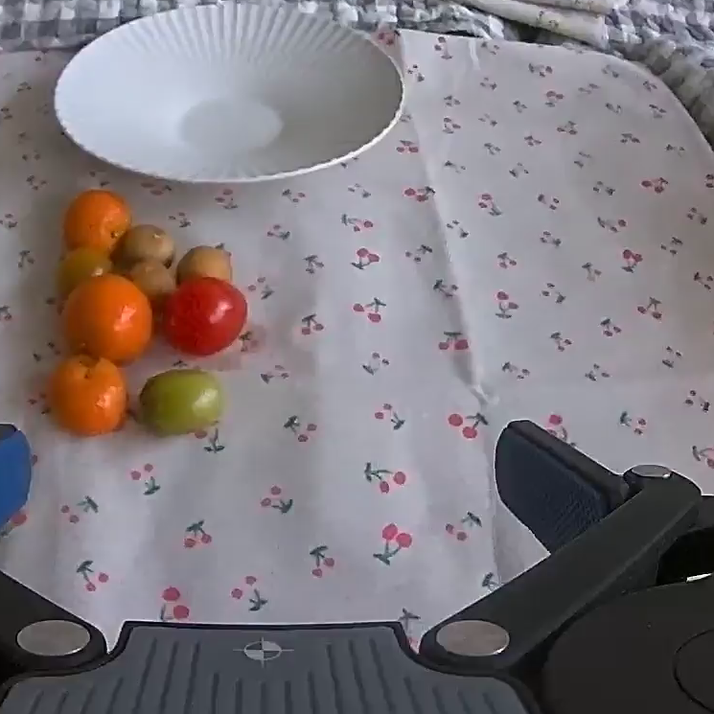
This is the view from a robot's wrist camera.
From the middle of the image, which direction, right or left, should a sideways sweep go so that it reaches the border having never met the red tomato @ column 207, row 310? right
From the middle of the image, which direction, left or right, should a sideways sweep go so that it meets the red tomato @ column 207, row 310 on its way to the border? left
